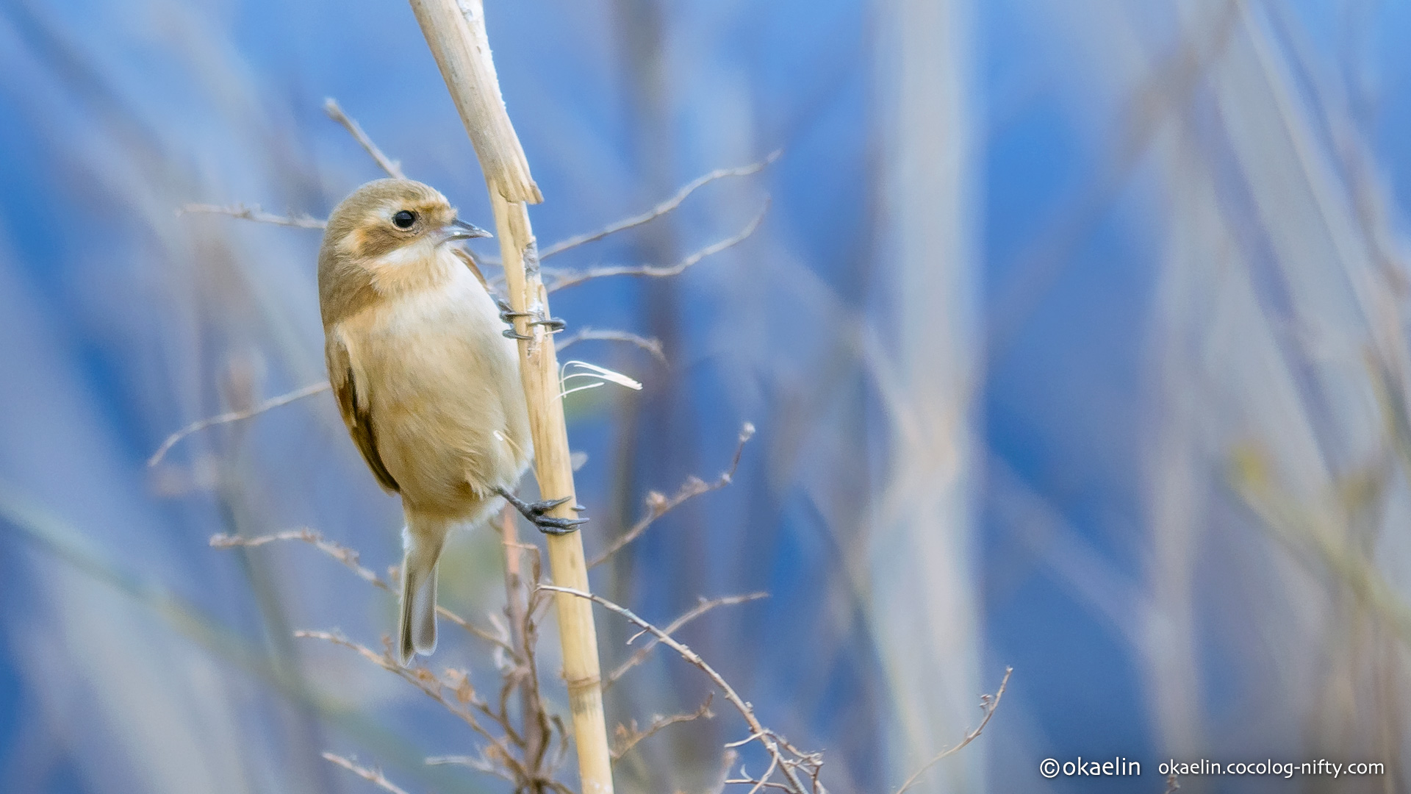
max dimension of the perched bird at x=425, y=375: 3.9 inches
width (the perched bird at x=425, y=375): 1.5 inches
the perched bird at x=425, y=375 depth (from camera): 10.5 inches
